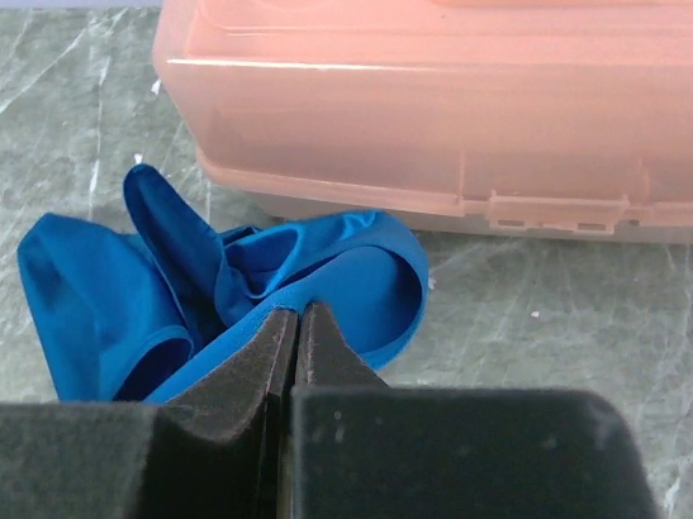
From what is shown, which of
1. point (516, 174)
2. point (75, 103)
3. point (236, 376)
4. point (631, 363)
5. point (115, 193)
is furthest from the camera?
point (75, 103)

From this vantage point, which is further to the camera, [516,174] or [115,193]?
[115,193]

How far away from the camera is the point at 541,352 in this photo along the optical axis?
0.39 m

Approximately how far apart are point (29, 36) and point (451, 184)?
1.547 ft

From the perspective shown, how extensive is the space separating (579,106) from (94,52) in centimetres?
45.9

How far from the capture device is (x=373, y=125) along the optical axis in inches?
10.84

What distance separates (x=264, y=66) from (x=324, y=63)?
0.03 meters

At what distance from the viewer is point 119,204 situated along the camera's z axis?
0.47 metres

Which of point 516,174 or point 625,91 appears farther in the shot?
point 516,174

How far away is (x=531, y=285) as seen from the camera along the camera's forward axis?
0.41m

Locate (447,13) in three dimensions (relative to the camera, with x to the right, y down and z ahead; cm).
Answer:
(4.3, -10.6, 23.4)

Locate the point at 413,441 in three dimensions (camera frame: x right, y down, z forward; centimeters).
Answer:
(0.4, 1.1, 3.2)

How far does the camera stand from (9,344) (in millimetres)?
442

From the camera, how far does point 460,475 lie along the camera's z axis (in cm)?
3.1

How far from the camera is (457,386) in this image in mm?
395

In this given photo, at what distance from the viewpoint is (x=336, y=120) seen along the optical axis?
0.28 m

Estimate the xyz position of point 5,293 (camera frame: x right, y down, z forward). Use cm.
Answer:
(-29.0, 2.9, 45.5)

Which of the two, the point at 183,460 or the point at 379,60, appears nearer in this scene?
the point at 183,460

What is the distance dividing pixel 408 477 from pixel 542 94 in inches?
9.45

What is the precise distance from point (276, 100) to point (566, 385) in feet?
0.91

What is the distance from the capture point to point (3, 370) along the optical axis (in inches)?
17.17

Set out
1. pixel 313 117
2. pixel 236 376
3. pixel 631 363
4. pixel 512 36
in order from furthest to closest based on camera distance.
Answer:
1. pixel 631 363
2. pixel 313 117
3. pixel 512 36
4. pixel 236 376

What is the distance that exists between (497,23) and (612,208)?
0.12m
